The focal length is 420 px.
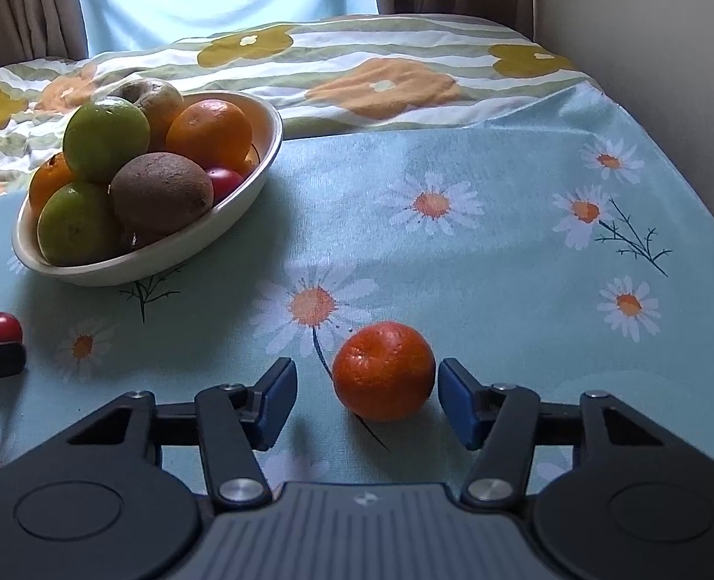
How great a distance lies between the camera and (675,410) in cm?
14.8

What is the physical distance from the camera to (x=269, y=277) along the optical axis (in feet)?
0.710

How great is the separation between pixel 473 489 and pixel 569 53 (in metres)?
1.315

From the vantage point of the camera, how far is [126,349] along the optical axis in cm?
19.2

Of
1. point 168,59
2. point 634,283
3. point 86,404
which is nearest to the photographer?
point 86,404

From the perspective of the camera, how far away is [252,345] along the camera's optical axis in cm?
19.1

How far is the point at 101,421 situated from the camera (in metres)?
0.076

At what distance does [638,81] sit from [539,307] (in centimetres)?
92.3

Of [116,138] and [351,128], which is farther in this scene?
[351,128]

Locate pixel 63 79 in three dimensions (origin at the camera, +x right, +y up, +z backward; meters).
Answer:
(-0.950, 0.656, -0.989)

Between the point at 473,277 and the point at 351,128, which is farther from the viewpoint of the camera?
the point at 351,128

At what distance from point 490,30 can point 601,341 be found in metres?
1.136

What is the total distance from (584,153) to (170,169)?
281 millimetres

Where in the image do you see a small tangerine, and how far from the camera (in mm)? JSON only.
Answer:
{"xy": [384, 379], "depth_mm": 144}

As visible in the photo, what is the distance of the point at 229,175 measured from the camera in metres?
0.228

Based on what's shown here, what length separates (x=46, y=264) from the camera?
0.202 meters

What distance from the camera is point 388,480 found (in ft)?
0.486

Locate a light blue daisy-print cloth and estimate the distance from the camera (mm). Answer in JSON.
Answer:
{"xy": [473, 270], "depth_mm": 211}

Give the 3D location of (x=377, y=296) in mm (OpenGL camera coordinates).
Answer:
(10, -3, -205)
